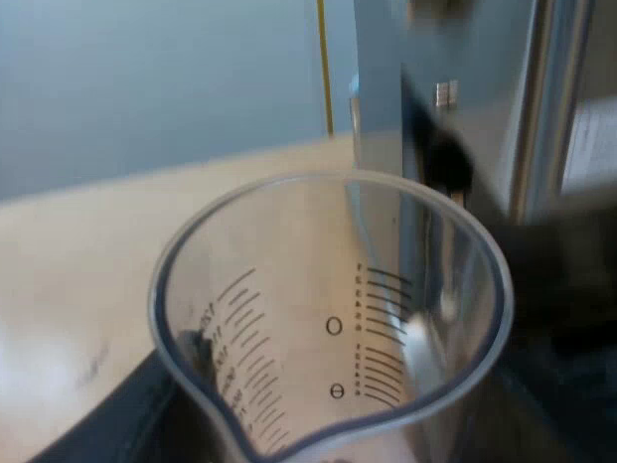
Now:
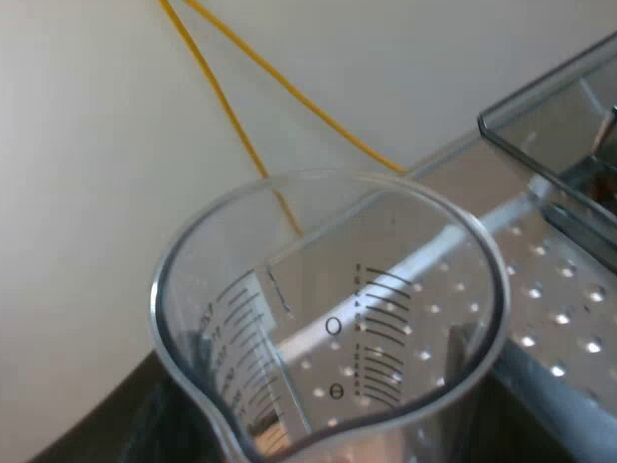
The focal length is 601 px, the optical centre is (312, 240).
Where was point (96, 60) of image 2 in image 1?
out of view
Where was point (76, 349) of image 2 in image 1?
[69, 99]
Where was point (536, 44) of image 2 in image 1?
out of view
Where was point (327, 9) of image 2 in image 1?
out of view
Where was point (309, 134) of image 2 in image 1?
out of view
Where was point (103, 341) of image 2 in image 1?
[98, 103]
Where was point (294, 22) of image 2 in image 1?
out of view
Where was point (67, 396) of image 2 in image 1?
[42, 149]
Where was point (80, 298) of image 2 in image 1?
[92, 43]
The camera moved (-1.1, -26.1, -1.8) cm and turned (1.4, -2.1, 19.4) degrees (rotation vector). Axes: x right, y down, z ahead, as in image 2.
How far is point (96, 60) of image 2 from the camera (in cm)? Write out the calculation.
In image 1: out of view, so can't triangulate
Estimated depth ~ 83.0 cm
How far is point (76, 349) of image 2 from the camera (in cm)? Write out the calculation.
In image 1: (69, 99)
Lens distortion: small
With the camera's turn undone = (69, 99) rotated by (-1.4, 2.1, -19.4) degrees = (65, 199)
Shift in y = 199 - 349 = -150 px
Pixels from centre = 199 - 240 = -41 px
Depth = (focal length * move down - pixels from centre * move ahead) / shift = (601 * (-26.1) - (-41) * (-1.8)) / (-150) = (-15686.1 - 73.8) / (-150) = -15759.9 / (-150) = 105.1 cm
